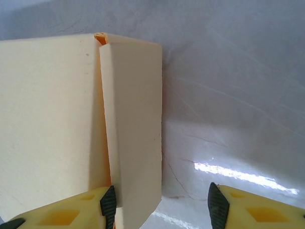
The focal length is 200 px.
Is it a move to the right to line the TCP up with the box near <50, 115>? Reply YES or NO.

NO.

If the hand keeps moving straight where it points, how far until the fingertips are level with the box near <50, 115>? Don't use digits.

Two centimetres.

Does the robot need to move its hand up or down, as its camera sees things, to point at the box near <50, 115>?

Up.

